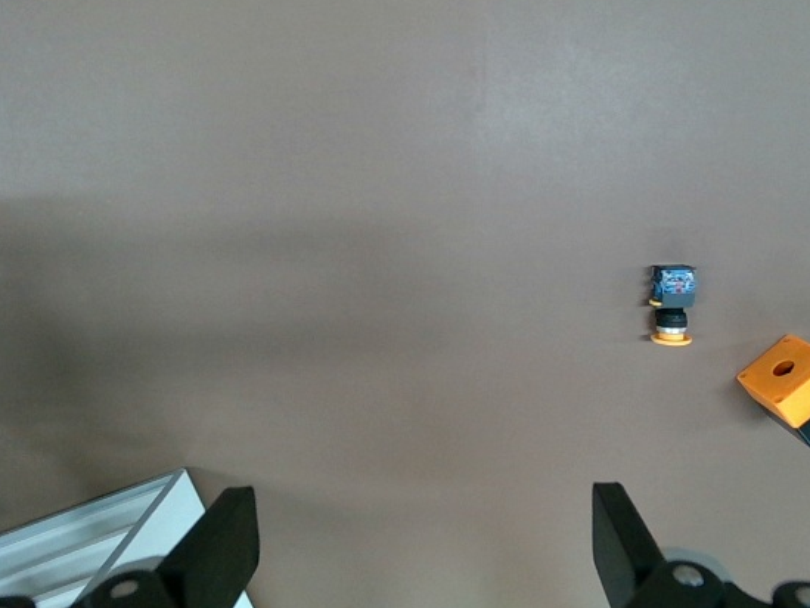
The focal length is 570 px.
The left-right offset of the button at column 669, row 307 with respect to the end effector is 21.5 cm right.
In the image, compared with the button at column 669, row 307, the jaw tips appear lower.
